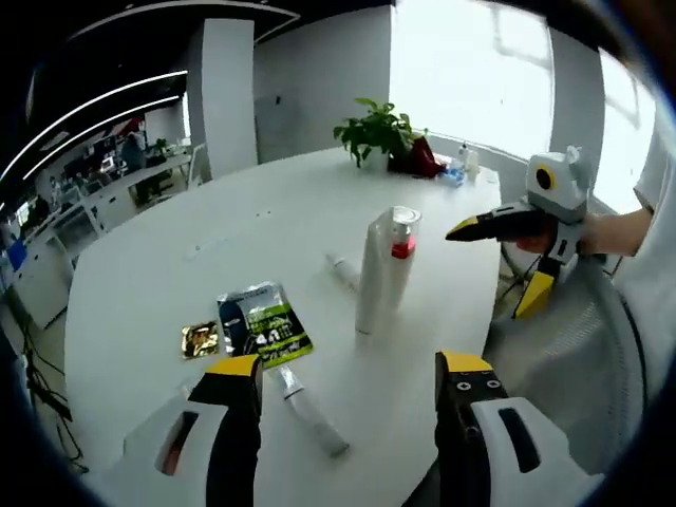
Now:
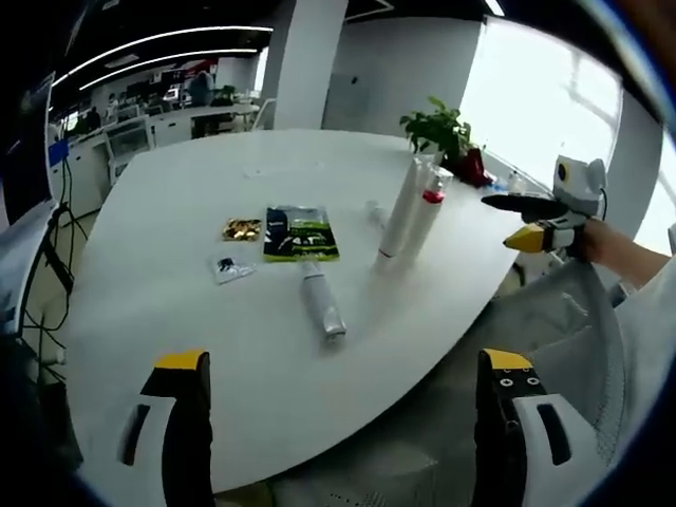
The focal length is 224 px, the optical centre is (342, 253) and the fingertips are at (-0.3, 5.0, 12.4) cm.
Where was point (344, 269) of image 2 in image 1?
[323, 362]
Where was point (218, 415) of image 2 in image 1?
out of view
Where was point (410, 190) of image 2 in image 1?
[376, 254]
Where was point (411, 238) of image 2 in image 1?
[389, 305]
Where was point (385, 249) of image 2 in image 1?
[362, 328]
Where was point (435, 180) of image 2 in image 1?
[402, 229]
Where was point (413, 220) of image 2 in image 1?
[387, 286]
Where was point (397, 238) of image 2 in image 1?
[374, 312]
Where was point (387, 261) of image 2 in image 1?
[367, 337]
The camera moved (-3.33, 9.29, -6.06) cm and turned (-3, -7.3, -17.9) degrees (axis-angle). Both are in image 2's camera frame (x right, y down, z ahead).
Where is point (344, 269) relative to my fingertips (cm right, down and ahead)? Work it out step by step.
Same point in image 1: (323, 362)
Lens distortion: too large to triangulate
Estimated depth ~ 33.9 cm
Right of the camera = (x - centre x) * depth / focal length = (344 - 342) * 33.9 / 224 = 0.3 cm
Down from the camera = (y - centre y) * depth / focal length = (269 - 253) * 33.9 / 224 = 2.4 cm
From the fingertips = (right, down, depth) - fingertips = (0.3, 2.4, 33.9) - (-0.3, 5.0, 12.4) = (0.6, -2.6, 21.5) cm
Would closing now pinch that exact spot? no
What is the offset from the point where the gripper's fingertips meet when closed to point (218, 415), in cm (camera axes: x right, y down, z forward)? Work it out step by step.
Same point in image 1: out of view, so can't triangulate
Estimated depth ~ 15.0 cm
Right of the camera ~ -12.2 cm
Down from the camera ~ 15.8 cm
From the fingertips = (right, down, depth) - fingertips = (-12.2, 15.8, 15.0) - (-0.3, 5.0, 12.4) = (-11.9, 10.8, 2.6) cm
Would closing now pinch that exact spot? no
